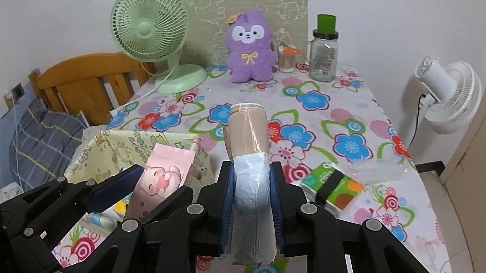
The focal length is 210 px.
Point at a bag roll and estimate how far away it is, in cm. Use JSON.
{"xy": [250, 172], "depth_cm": 11.3}
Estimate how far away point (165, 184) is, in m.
0.14
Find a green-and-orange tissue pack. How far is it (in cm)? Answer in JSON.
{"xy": [332, 184], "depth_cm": 25.4}
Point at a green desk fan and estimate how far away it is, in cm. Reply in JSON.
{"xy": [150, 32], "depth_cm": 44.0}
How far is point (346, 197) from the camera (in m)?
0.23
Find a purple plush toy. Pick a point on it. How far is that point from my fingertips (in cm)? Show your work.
Where the fingertips would meet: pixel (252, 173), depth ≈ 12.9 cm
Purple plush toy: pixel (250, 47), depth ≈ 56.5 cm
Forward = object depth − fingertip depth = 56.5 − 12.9 = 43.6 cm
Right of the fingertips ≈ 0.0 cm
Down from the fingertips ≈ -22.0 cm
Total distance = √(forward² + right² + down²) = √(43.6² + 0.0² + (-22.0)²) = 48.8 cm
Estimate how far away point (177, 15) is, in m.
0.44
